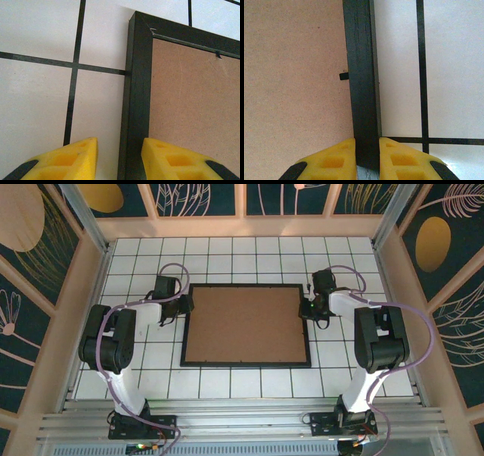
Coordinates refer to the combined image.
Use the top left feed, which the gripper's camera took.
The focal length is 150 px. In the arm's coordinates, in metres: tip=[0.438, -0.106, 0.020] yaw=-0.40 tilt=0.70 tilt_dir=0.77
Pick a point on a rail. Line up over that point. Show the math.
Rail: at (136, 93)
Going straight down, the gripper lands at: (121, 144)
Offset right in the picture ≈ 0.009 m
Offset up in the picture ≈ 0.033 m
Picture right, in the arm's axes = (cos(yaw), sin(yaw)) = (cos(-0.40), sin(-0.40)) = (0.921, -0.389)
Picture up, in the arm's axes = (-sin(yaw), cos(yaw)) = (0.389, 0.921)
Move = offset right × picture right + offset up × picture up = 0.009 × (0.921, -0.389) + 0.033 × (0.389, 0.921) = (0.021, 0.027) m
New position = tip + move = (0.438, -0.106) + (0.021, 0.027) = (0.459, -0.079) m
Length of the move = √(0.021² + 0.027²) = 0.034 m
Lined up before the move (within 0.02 m)? 0.034 ≥ 0.02, so no
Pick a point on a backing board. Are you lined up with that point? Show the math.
Backing board: at (195, 97)
Going straight down, the gripper lands at: (121, 144)
Offset right in the picture ≈ 0.066 m
Offset up in the picture ≈ 0.033 m
Picture right, in the arm's axes = (cos(yaw), sin(yaw)) = (cos(-0.40), sin(-0.40)) = (0.921, -0.389)
Picture up, in the arm's axes = (-sin(yaw), cos(yaw)) = (0.389, 0.921)
Move = offset right × picture right + offset up × picture up = 0.066 × (0.921, -0.389) + 0.033 × (0.389, 0.921) = (0.074, 0.005) m
New position = tip + move = (0.438, -0.106) + (0.074, 0.005) = (0.512, -0.101) m
Length of the move = √(0.074² + 0.005²) = 0.074 m
Lined up (within 0.02 m)? 0.074 ≥ 0.02, so no
